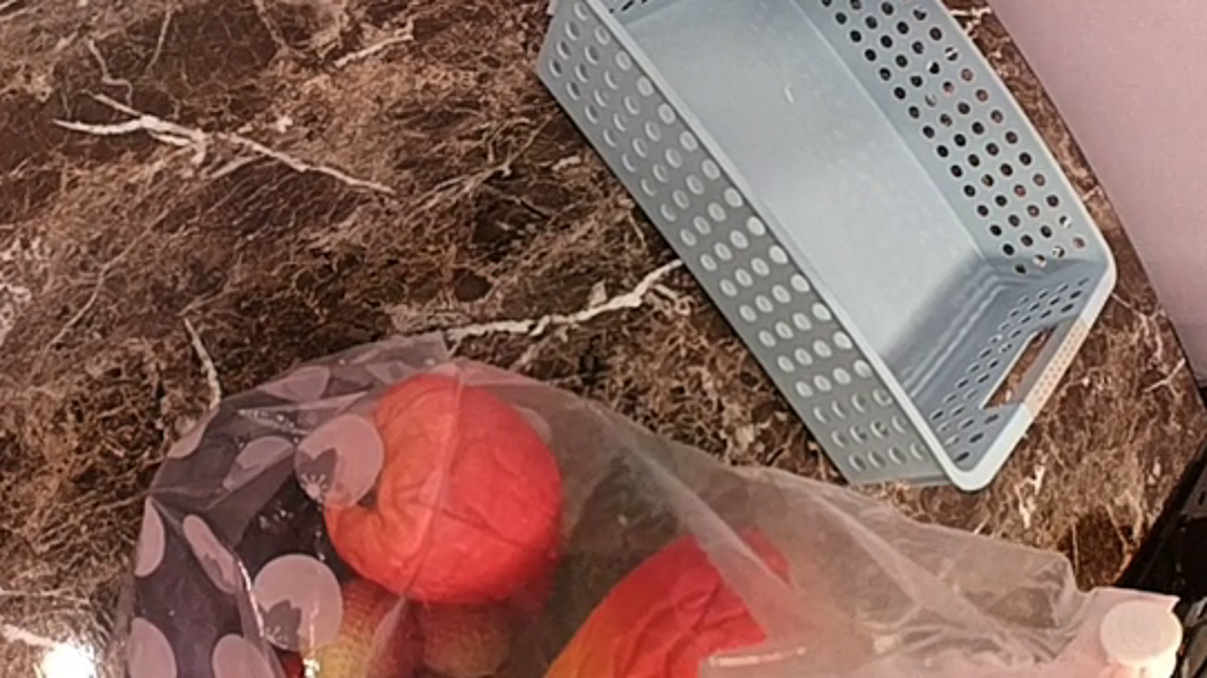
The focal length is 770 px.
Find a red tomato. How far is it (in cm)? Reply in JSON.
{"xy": [452, 486], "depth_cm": 18.9}
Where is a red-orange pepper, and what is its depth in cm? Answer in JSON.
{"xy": [631, 676], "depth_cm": 16.2}
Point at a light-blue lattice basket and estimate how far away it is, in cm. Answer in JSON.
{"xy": [832, 151], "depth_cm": 42.6}
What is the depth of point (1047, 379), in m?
0.343
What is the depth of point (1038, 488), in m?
0.441
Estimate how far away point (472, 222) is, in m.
0.334
